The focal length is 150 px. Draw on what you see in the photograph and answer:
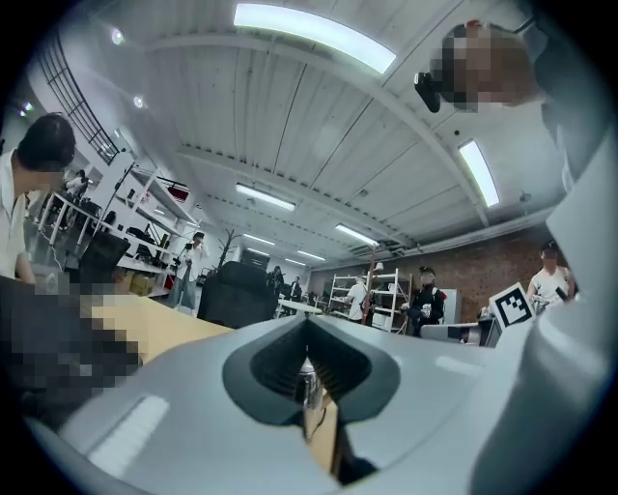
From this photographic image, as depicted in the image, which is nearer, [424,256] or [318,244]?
[424,256]

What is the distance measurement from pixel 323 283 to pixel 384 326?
280.7 cm

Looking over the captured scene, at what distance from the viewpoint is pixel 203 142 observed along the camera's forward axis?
5.764ft

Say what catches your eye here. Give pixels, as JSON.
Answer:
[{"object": "kettle", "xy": [308, 379]}]

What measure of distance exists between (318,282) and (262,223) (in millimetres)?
2981

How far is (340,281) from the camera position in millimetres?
4909

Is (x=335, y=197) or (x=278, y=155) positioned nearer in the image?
(x=278, y=155)

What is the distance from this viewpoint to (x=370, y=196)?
2.269 metres

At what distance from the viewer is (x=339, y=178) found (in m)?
2.079

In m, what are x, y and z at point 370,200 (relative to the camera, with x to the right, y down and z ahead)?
(1.091, -0.821, 2.360)

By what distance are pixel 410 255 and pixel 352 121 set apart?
322.5 centimetres

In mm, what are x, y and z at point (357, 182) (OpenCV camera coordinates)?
(763, -998, 2048)

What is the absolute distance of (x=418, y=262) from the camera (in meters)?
2.939

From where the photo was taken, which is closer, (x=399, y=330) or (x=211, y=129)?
(x=211, y=129)

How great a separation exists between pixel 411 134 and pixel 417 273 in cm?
291.2

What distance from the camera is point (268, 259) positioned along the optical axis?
4.948m

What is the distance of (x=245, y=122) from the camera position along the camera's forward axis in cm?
141.8

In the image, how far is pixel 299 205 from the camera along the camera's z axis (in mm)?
3033
